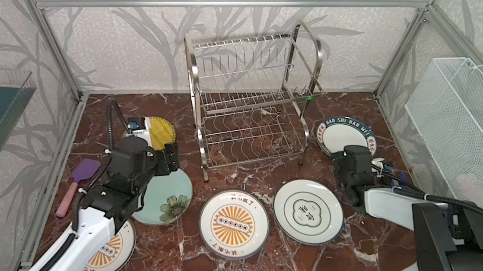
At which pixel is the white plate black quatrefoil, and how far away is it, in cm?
(309, 212), 92.8 cm
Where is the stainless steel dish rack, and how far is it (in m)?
(249, 104), 0.762 m
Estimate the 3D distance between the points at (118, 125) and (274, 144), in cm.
55.5
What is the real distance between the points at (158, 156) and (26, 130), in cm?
51.8
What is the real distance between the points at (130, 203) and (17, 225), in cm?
55.2
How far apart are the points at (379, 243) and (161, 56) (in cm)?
91.0
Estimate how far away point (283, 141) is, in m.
1.067
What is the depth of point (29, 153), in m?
0.984
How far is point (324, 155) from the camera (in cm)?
104.1
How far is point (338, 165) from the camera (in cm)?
87.8
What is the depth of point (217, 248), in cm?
85.0
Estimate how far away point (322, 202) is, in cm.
94.3
